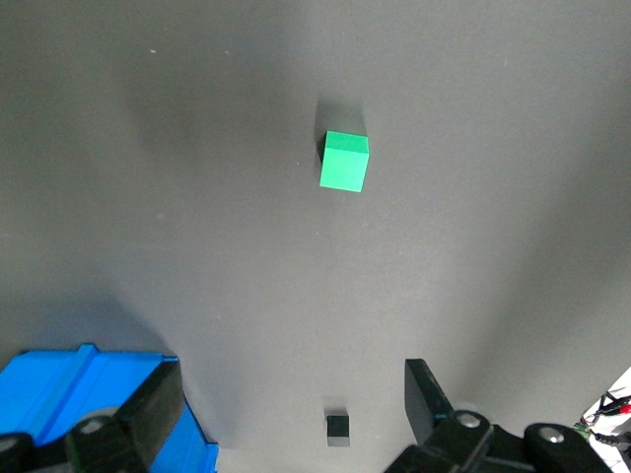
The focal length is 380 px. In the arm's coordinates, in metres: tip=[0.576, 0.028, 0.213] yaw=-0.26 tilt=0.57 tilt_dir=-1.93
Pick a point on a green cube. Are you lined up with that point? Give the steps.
Green cube: at (343, 162)
Where the gripper would land: (319, 159)
Offset right in the image ≈ 0.021 m
Offset up in the image ≈ 0.014 m
Image right, in the arm's axes = (cos(yaw), sin(yaw)) = (cos(-0.26), sin(-0.26)) = (0.966, -0.257)
Image up, in the arm's axes = (-sin(yaw), cos(yaw)) = (0.257, 0.966)
Move = offset right × image right + offset up × image up = 0.021 × (0.966, -0.257) + 0.014 × (0.257, 0.966) = (0.024, 0.008) m
Goal = tip + move = (0.576, 0.028) + (0.024, 0.008) = (0.600, 0.036) m
Length of the move = √(0.024² + 0.008²) = 0.025 m
Lined up (within 0.02 m)? 0.025 ≥ 0.02, so no
